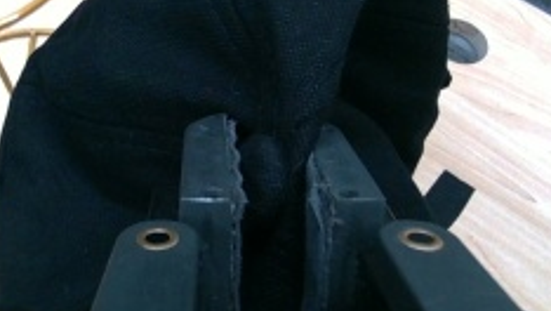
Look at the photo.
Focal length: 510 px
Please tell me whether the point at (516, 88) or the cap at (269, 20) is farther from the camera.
The point at (516, 88)
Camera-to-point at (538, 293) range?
37.1 cm
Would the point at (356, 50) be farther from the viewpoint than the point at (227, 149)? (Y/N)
Y
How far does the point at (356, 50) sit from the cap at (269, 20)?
7.7 cm
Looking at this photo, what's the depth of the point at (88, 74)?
11.6 cm
